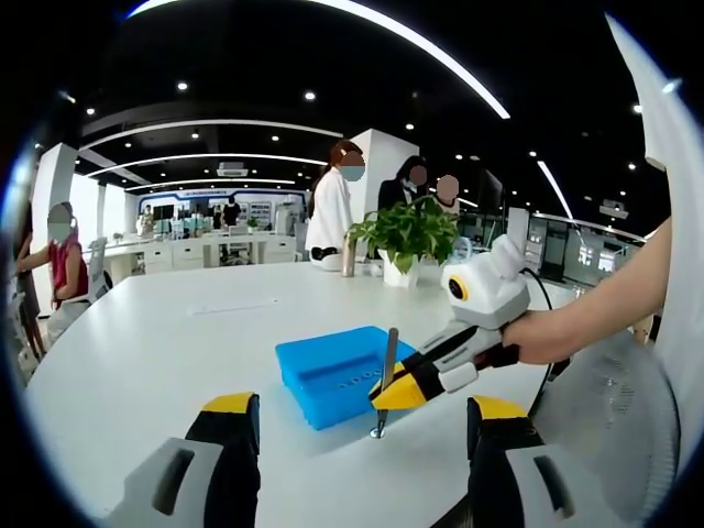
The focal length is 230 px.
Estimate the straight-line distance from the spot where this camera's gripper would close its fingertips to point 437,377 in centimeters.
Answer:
9.9

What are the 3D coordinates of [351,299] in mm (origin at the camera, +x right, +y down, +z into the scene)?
(-45, 42, 676)

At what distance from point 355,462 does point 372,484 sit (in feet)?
0.10

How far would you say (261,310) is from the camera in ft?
1.74

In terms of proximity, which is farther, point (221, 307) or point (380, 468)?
point (221, 307)

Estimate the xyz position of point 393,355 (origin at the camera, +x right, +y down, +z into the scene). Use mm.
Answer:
(25, 67, 213)

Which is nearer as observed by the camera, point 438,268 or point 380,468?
point 380,468

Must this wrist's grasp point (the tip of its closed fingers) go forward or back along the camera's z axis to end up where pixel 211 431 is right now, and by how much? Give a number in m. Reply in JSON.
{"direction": "back", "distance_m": 0.056}

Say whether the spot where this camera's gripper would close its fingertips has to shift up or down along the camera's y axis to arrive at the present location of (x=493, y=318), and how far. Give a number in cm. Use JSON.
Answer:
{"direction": "up", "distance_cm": 2.9}

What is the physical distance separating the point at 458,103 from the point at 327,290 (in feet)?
8.94

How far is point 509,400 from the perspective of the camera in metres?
0.27

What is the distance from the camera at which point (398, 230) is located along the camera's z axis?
73.3cm

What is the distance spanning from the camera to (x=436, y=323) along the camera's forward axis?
54.3 centimetres

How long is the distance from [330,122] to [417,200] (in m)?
2.98

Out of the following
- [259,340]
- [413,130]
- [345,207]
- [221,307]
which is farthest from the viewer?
[413,130]

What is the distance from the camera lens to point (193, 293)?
1.923 feet

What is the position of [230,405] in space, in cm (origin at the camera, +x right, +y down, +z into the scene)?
(-6.2, 5.4, 8.2)

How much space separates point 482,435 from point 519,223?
253.88 inches

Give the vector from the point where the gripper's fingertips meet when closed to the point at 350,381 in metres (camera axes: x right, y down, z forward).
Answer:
(-0.027, 0.078, 0.197)

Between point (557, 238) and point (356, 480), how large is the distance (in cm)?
648.3

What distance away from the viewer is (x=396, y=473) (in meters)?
0.17

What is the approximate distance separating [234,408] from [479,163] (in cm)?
445.7

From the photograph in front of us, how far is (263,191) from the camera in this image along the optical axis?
4487 millimetres

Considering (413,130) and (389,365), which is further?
(413,130)

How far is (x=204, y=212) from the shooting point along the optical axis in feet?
13.09

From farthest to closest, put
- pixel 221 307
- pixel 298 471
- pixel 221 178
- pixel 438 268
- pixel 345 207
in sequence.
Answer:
pixel 221 178 → pixel 438 268 → pixel 345 207 → pixel 221 307 → pixel 298 471

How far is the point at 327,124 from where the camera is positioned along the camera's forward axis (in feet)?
9.27
